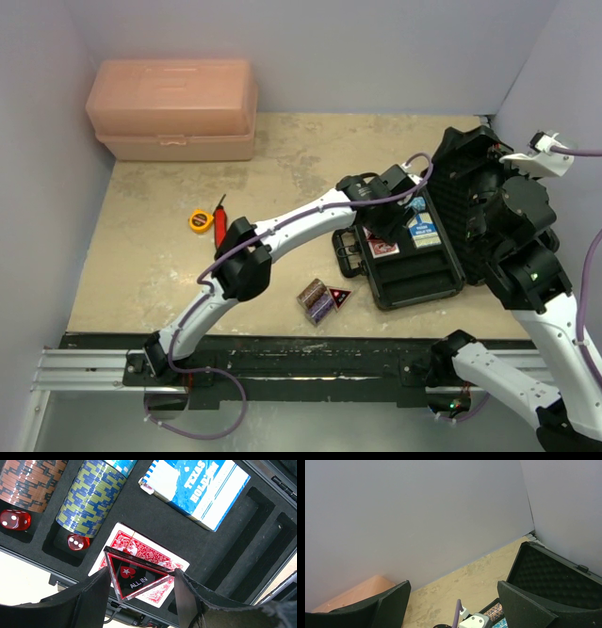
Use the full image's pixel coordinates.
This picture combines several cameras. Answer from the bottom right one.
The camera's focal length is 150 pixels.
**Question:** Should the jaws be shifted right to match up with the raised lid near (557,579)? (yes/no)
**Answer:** Yes

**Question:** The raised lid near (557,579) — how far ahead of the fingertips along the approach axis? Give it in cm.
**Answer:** 14

